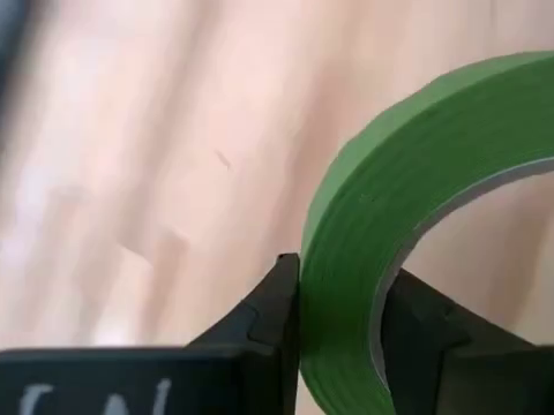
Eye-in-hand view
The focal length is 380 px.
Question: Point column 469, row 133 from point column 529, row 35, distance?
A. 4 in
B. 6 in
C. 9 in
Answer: B

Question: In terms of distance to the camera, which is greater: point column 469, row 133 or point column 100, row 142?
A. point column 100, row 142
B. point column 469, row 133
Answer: A

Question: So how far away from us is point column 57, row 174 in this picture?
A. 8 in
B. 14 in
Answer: B

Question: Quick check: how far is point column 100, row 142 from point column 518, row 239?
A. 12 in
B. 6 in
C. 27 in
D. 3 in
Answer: A

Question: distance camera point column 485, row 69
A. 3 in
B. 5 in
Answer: A

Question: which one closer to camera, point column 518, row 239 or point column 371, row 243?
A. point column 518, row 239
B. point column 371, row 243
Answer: B

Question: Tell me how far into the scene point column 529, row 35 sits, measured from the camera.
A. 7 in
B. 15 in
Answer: A

